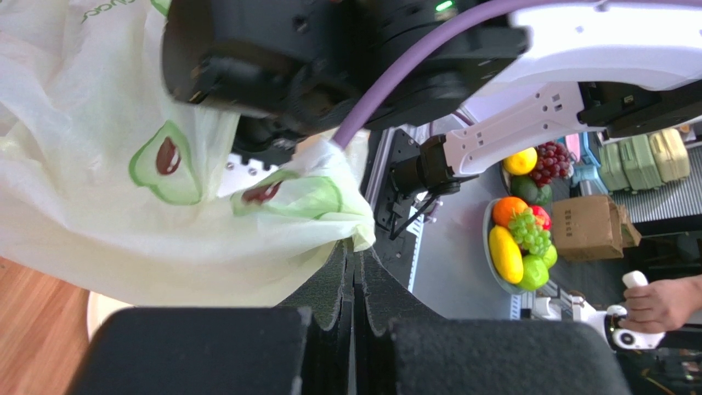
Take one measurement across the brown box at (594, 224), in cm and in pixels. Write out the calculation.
Actual size ≈ 53.3 cm
Edges: (592, 196), (598, 259)
Apparent size = √((598 - 592)² + (259 - 196)²) = 63 px
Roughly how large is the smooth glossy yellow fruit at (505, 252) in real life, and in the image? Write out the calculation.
Actual size ≈ 12.3 cm
Edges: (497, 225), (514, 283)
Apparent size = √((514 - 497)² + (283 - 225)²) = 60 px
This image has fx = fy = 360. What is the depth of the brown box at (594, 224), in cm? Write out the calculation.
Distance from the camera = focal length × actual size / apparent size = 360 × 53.3 / 63 = 304.6 cm
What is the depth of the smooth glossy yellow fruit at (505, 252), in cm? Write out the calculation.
Distance from the camera = focal length × actual size / apparent size = 360 × 12.3 / 60 = 73.8 cm
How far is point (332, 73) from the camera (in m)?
0.17
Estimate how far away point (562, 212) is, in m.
3.14
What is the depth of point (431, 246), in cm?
65.7
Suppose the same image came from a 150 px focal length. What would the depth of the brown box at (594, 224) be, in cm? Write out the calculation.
Distance from the camera = focal length × actual size / apparent size = 150 × 53.3 / 63 = 126.9 cm
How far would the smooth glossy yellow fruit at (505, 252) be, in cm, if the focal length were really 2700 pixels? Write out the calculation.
Distance from the camera = focal length × actual size / apparent size = 2700 × 12.3 / 60 = 553.5 cm
